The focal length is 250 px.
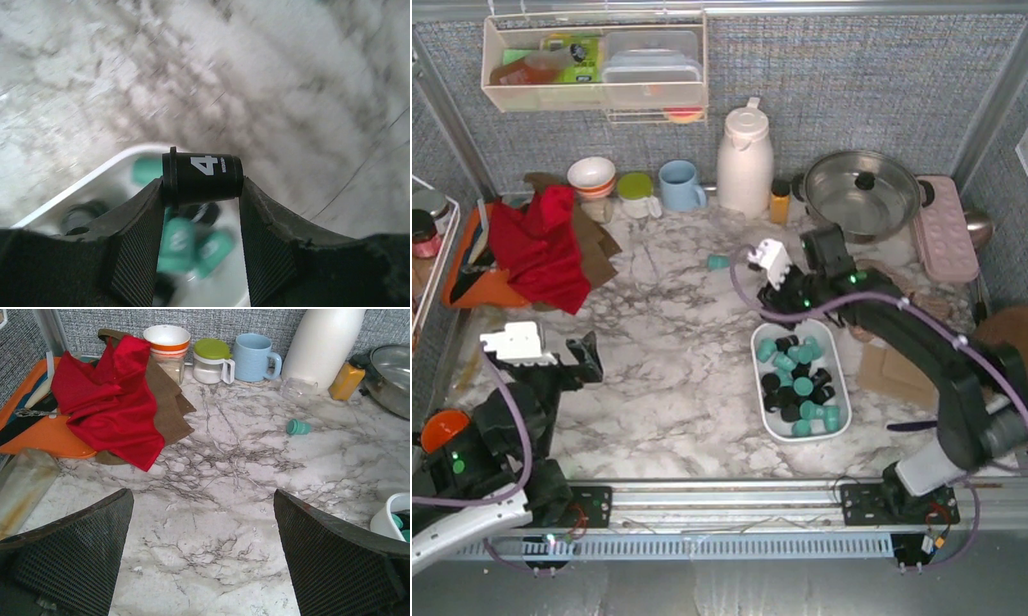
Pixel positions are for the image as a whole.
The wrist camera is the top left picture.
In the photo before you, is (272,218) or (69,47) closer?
(272,218)

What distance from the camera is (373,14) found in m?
0.261

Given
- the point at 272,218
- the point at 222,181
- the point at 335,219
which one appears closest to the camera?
the point at 272,218

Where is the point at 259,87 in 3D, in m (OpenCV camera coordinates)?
(0.054, -0.070, 0.260)

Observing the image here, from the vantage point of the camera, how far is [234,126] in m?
0.262

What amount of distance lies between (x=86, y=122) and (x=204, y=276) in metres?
0.192

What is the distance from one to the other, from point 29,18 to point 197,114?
0.188m

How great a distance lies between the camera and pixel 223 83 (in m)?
0.258

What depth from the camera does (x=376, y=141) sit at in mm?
272

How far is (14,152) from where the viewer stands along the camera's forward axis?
25.3 cm

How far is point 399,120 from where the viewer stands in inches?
10.70

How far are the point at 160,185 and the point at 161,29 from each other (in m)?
0.187

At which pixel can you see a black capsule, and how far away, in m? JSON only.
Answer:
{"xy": [202, 181], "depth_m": 0.141}

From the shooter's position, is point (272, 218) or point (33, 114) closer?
point (272, 218)

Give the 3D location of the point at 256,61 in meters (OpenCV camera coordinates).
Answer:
(0.052, -0.097, 0.258)

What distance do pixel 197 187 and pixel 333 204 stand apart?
200 mm

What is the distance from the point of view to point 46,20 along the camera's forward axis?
0.244m

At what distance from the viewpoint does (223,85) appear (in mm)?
258
